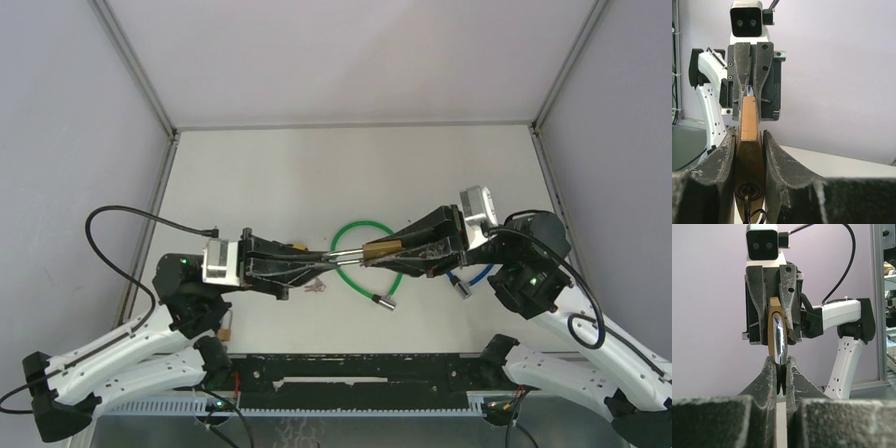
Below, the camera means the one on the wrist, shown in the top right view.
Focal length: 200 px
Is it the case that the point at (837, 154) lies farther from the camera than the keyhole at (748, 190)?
yes
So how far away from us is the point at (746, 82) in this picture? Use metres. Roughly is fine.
0.22
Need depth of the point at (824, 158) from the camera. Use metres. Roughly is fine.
0.87
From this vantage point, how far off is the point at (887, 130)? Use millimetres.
930
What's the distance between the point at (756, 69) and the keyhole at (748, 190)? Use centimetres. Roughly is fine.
16
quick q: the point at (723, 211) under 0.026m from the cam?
no
